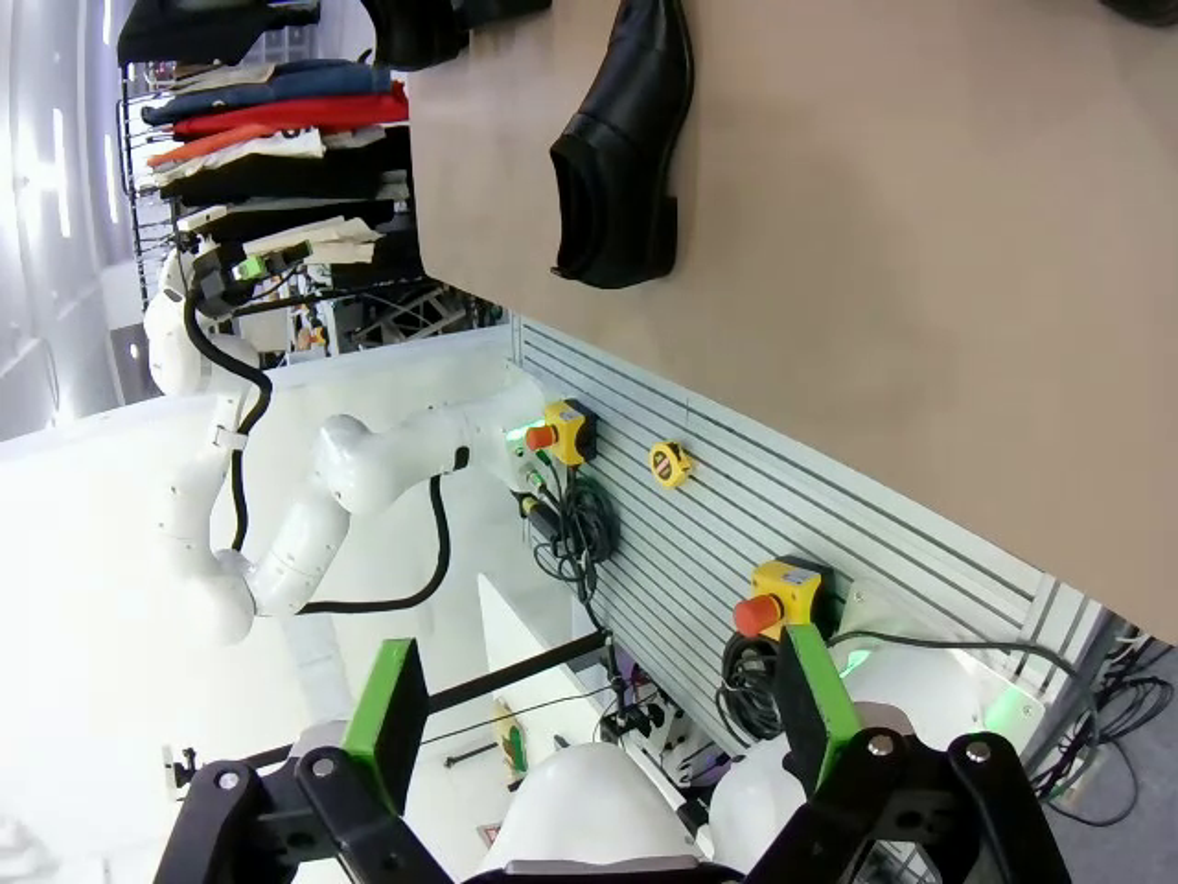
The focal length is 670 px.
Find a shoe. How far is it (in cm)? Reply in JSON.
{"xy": [612, 155], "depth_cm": 47.2}
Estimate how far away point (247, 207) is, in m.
1.722
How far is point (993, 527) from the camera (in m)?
0.354
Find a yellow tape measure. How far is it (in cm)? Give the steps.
Location: (669, 459)
Edge pixels: (659, 443), (680, 485)
Size in the image = √((680 - 659)² + (485 - 443)²) = 47 px
Actual size ≈ 6.3 cm
Distance from the camera = focal length · actual size / size in the image = 670 · 6.3 / 47 = 89.8 cm
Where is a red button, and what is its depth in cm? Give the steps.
Location: (755, 616)
Edge pixels: (735, 625), (779, 603)
Size in the image = √((779 - 735)² + (625 - 603)²) = 49 px
Actual size ≈ 5.1 cm
Distance from the camera = focal length · actual size / size in the image = 670 · 5.1 / 49 = 69.7 cm
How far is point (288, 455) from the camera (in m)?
1.861
